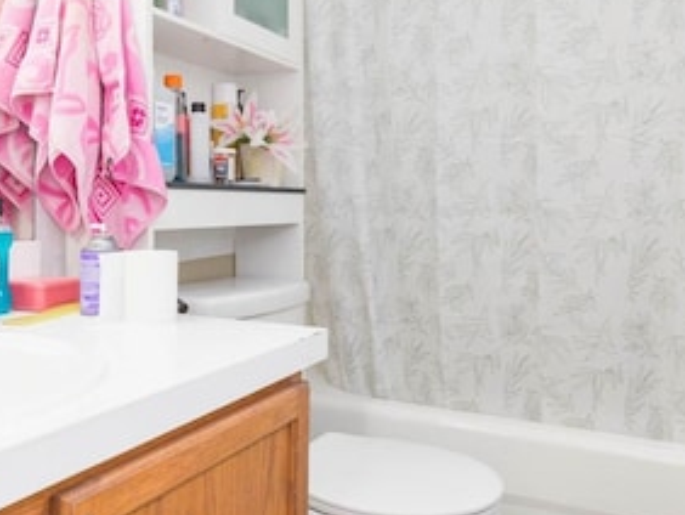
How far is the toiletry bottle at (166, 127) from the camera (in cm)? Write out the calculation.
Edges: (163, 83), (165, 180)
Physical size ~ 19.1 cm
Size in pixels = sqrt((165 - 163)**2 + (180 - 83)**2) = 97 px
Focal length ~ 730 px
Depth = focal length * physical size / size in pixels = 730 * 19.1 / 97 = 143.7 cm
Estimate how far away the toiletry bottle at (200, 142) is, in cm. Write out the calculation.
Edges: (200, 101), (201, 184)
Physical size ~ 18.0 cm
Size in pixels = sqrt((201 - 200)**2 + (184 - 101)**2) = 83 px
Depth = focal length * physical size / size in pixels = 730 * 18.0 / 83 = 158.3 cm
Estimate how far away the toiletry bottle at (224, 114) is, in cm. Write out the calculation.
Edges: (226, 82), (220, 146)
Physical size ~ 15.0 cm
Size in pixels = sqrt((226 - 220)**2 + (146 - 82)**2) = 64 px
Depth = focal length * physical size / size in pixels = 730 * 15.0 / 64 = 171.1 cm
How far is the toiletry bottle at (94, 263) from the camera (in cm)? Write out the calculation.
Edges: (105, 225), (81, 315)
Physical size ~ 14.3 cm
Size in pixels = sqrt((105 - 81)**2 + (315 - 225)**2) = 93 px
Depth = focal length * physical size / size in pixels = 730 * 14.3 / 93 = 112.2 cm
